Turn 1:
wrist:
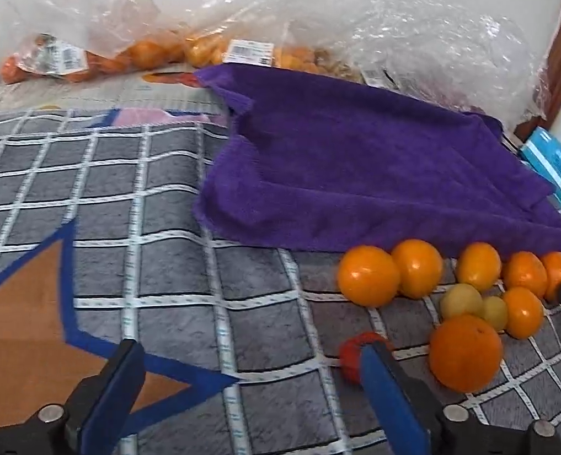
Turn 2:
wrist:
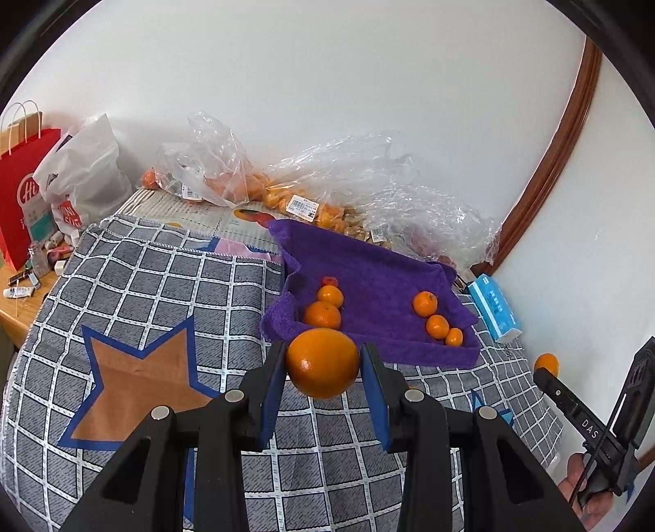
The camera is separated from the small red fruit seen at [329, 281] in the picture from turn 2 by 33.7 centimetres.
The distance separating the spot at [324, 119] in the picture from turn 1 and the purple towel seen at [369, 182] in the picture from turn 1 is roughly 9.8 centimetres.
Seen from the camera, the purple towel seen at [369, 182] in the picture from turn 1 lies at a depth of 25.7 centimetres.
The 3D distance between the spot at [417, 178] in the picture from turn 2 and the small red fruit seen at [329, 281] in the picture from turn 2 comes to 35.6 centimetres.
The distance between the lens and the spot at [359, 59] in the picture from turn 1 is 37.8 centimetres.
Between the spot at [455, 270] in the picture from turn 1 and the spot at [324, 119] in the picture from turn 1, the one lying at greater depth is the spot at [324, 119] in the picture from turn 1.
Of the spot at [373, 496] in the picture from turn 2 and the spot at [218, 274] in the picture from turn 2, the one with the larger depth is the spot at [218, 274] in the picture from turn 2.
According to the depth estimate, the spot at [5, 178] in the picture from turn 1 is 18.2 centimetres from the camera.
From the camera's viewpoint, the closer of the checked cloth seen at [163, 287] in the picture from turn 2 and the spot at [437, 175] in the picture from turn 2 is the checked cloth seen at [163, 287] in the picture from turn 2.
